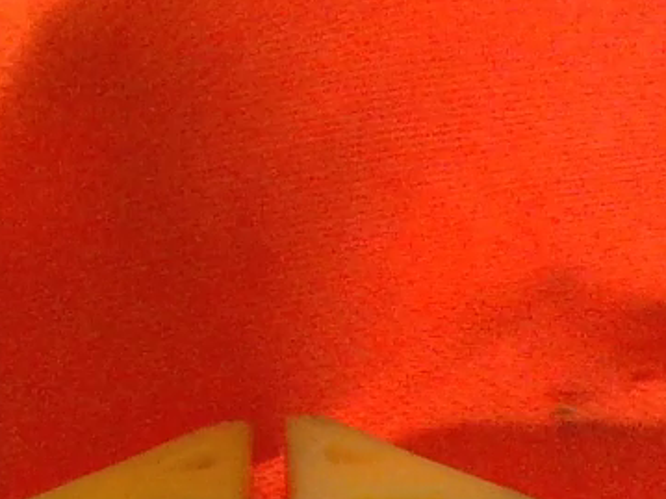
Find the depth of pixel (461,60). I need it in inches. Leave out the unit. 4.0
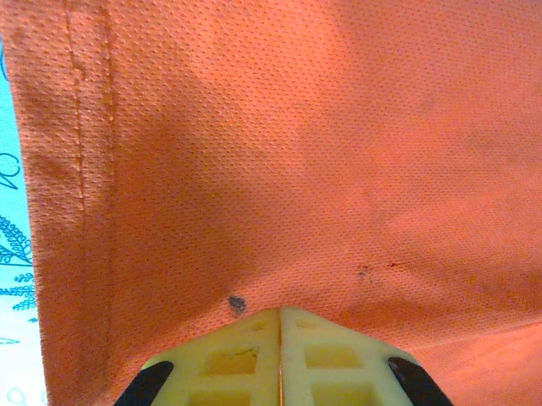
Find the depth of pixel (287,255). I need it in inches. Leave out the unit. 4.5
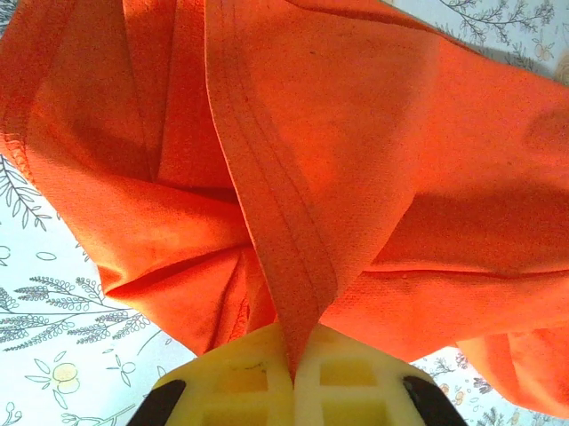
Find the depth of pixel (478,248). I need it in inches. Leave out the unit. 9.2
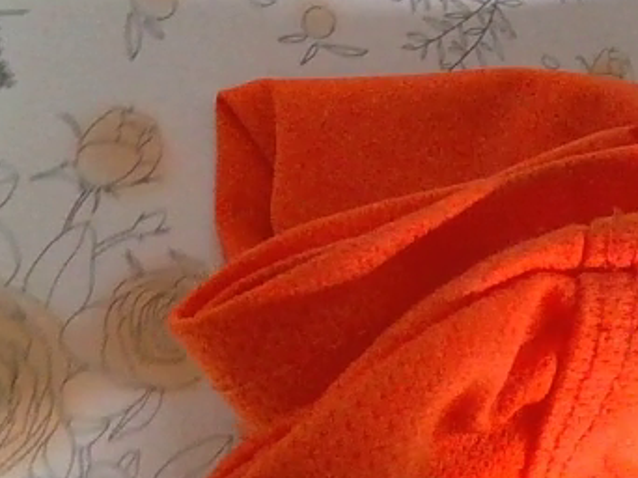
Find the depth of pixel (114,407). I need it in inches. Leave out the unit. 6.1
